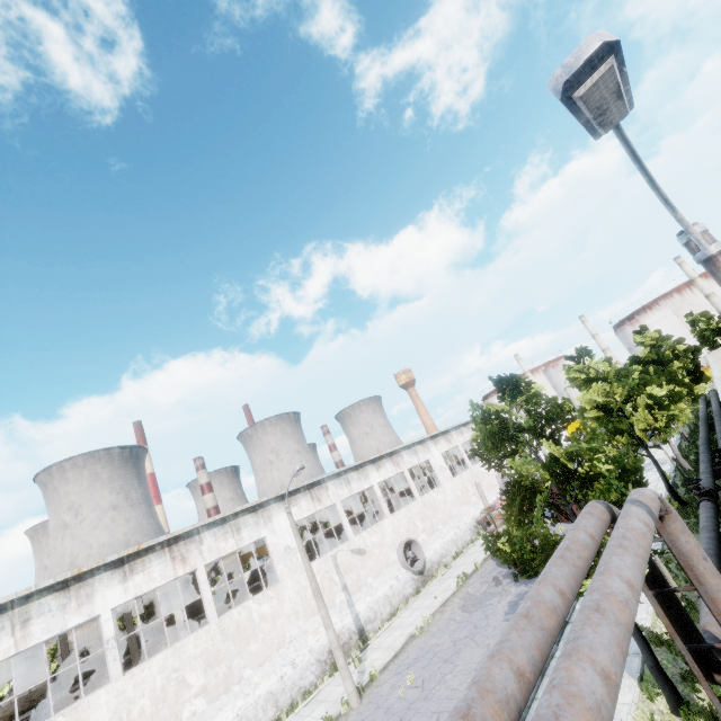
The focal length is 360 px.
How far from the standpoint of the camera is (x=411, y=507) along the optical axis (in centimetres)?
2989

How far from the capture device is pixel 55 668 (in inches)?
1145

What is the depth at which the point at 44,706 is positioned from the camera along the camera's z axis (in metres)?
23.1

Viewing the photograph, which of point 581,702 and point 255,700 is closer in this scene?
point 581,702

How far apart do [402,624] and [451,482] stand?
14.8 m

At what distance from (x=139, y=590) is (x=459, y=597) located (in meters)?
17.5

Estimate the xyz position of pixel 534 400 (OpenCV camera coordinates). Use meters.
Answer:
(5.30, 1.22, 10.98)

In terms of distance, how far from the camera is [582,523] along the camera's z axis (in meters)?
7.77

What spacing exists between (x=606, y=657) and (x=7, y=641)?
20.2 metres

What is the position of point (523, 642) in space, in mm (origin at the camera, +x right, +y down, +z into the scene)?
(2168, 3758, 4801)

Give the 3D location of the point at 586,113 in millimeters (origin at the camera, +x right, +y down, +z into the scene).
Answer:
(2012, -2203, 3211)

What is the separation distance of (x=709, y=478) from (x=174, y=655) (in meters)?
27.4

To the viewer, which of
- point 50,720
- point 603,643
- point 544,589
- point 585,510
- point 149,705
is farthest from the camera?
point 149,705

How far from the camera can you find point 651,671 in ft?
30.0

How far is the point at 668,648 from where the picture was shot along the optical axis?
1078cm

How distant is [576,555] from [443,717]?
10.7m

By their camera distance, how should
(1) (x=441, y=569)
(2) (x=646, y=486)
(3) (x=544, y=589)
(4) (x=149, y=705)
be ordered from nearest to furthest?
(3) (x=544, y=589) < (2) (x=646, y=486) < (4) (x=149, y=705) < (1) (x=441, y=569)

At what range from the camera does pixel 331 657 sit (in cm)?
2028

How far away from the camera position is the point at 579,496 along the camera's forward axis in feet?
36.5

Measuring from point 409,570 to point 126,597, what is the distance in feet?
59.3

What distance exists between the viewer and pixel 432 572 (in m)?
27.7

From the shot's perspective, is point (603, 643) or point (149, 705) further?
point (149, 705)

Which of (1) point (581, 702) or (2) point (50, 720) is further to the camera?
(2) point (50, 720)
